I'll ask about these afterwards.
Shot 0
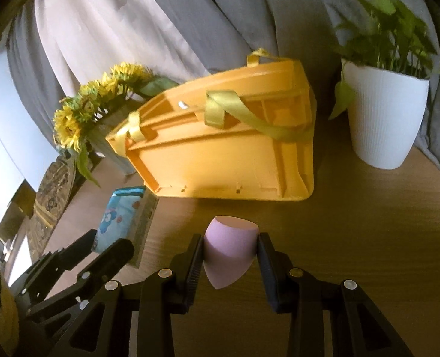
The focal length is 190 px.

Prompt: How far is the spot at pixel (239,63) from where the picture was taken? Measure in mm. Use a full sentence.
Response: The camera's distance to the spot at pixel (239,63) comes out to 325 millimetres.

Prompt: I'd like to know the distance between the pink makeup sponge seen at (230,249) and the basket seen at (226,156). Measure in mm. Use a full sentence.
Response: The real-world distance between the pink makeup sponge seen at (230,249) and the basket seen at (226,156) is approximately 129 millimetres.

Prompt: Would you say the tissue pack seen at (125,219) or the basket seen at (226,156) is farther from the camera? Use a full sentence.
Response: From the camera's viewpoint, the farther of the tissue pack seen at (125,219) and the basket seen at (226,156) is the basket.

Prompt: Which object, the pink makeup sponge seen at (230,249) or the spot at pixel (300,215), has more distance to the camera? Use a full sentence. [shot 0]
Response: Looking at the pink makeup sponge seen at (230,249) and the spot at pixel (300,215), the one further back is the spot at pixel (300,215).

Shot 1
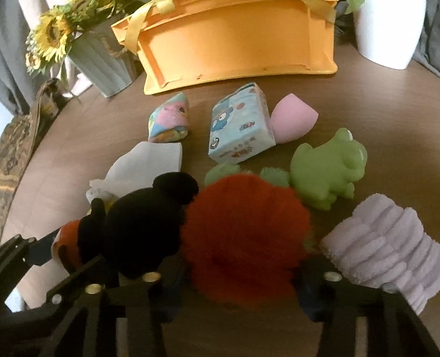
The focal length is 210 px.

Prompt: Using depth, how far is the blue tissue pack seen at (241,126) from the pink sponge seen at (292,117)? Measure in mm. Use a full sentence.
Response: The direct distance between the blue tissue pack seen at (241,126) and the pink sponge seen at (292,117) works out to 50 millimetres.

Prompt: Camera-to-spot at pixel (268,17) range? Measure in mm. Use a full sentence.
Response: In this image, the depth of the spot at pixel (268,17) is roughly 177 millimetres.

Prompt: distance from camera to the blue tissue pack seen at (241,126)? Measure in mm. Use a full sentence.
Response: The z-distance from the camera to the blue tissue pack seen at (241,126) is 157 millimetres.

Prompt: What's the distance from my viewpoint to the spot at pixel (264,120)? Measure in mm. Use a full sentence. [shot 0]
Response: By my estimate, the spot at pixel (264,120) is 143 millimetres from the camera.

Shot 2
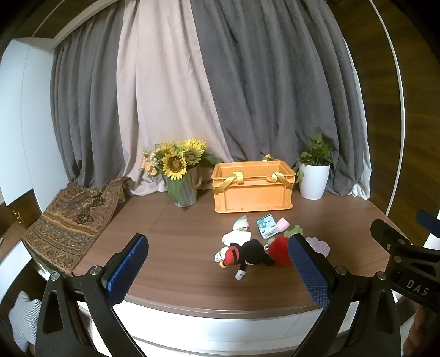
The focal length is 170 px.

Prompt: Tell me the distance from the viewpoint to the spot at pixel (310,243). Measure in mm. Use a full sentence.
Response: The spot at pixel (310,243) lies at roughly 357 millimetres from the camera.

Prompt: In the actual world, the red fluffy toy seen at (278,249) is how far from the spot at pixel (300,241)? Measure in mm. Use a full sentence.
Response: The distance from the red fluffy toy seen at (278,249) to the spot at pixel (300,241) is 301 millimetres.

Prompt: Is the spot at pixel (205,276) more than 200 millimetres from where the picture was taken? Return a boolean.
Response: true

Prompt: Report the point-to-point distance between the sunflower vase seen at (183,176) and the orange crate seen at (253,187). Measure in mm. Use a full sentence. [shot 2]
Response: distance from the sunflower vase seen at (183,176) to the orange crate seen at (253,187) is roughly 237 millimetres

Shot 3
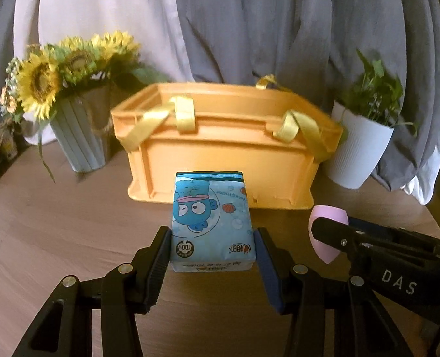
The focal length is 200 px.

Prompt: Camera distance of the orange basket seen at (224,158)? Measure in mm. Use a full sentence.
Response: Measured from the camera, the orange basket seen at (224,158) is 244 millimetres away.

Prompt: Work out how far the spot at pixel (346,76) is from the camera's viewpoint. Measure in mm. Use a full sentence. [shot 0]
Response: The spot at pixel (346,76) lies at roughly 168 millimetres from the camera.

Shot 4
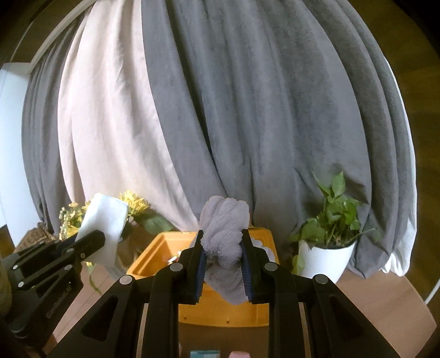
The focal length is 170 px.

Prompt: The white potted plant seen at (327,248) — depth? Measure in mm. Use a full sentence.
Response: Along the camera's viewing axis, the white potted plant seen at (327,248) is 263 millimetres out.

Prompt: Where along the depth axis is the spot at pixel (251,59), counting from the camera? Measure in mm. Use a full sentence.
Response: The camera is separated from the spot at pixel (251,59) by 293 millimetres.

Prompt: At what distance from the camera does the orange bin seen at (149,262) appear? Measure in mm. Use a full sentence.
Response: Along the camera's viewing axis, the orange bin seen at (149,262) is 333 millimetres out.

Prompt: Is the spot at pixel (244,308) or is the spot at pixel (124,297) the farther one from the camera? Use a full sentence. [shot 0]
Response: Between the spot at pixel (124,297) and the spot at pixel (244,308), the one that lies farther from the camera is the spot at pixel (244,308).

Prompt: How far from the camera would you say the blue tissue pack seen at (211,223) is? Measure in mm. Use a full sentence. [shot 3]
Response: The blue tissue pack seen at (211,223) appears at a camera distance of 115 millimetres.

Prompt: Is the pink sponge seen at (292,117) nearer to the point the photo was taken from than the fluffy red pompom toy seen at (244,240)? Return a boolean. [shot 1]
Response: false

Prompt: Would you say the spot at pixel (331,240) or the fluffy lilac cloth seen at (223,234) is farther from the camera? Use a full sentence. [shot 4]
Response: Of the spot at pixel (331,240) and the fluffy lilac cloth seen at (223,234), the more distant from the viewpoint is the spot at pixel (331,240).

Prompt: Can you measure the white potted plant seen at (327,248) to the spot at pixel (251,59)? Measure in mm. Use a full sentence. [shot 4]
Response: A string stretched from the white potted plant seen at (327,248) to the spot at pixel (251,59) would measure 424 millimetres.

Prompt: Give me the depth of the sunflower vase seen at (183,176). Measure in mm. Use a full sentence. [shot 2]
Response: The range from the camera to the sunflower vase seen at (183,176) is 566 millimetres.

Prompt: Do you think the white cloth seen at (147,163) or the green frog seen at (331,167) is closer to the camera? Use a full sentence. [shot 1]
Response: The white cloth seen at (147,163) and the green frog seen at (331,167) differ in depth, and the closer of them is the green frog.

